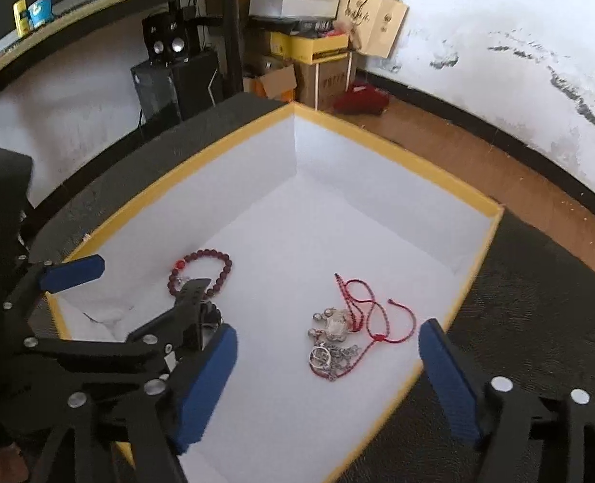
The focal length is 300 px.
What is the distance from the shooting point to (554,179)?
1.027m

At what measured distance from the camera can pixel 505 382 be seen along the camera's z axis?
0.209ft

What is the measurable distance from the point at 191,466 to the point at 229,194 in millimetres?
270

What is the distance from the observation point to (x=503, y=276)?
28.3 cm

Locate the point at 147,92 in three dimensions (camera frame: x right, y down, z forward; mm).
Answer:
(-619, -595, 966)

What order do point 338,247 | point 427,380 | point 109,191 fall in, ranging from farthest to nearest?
point 109,191 → point 338,247 → point 427,380

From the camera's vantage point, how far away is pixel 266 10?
949 mm

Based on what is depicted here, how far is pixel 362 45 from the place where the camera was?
1184 millimetres

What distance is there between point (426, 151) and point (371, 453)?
1231 mm

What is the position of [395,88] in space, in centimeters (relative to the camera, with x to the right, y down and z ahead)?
(52.0, -85.9, 141.1)

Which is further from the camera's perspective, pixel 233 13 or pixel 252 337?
pixel 233 13

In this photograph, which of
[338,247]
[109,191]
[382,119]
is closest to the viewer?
[338,247]

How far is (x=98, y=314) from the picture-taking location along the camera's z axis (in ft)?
0.771

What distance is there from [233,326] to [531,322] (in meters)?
0.322

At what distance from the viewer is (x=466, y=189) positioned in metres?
0.217

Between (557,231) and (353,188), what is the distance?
115.8cm

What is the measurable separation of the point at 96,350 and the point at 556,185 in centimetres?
169.3

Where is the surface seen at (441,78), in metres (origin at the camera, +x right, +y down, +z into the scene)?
(0.698, -0.835, 1.194)

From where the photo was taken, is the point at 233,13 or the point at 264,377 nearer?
the point at 264,377

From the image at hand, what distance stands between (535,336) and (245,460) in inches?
12.56

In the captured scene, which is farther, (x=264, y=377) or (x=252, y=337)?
(x=252, y=337)

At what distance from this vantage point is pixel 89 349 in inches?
3.87

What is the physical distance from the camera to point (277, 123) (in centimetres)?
30.1
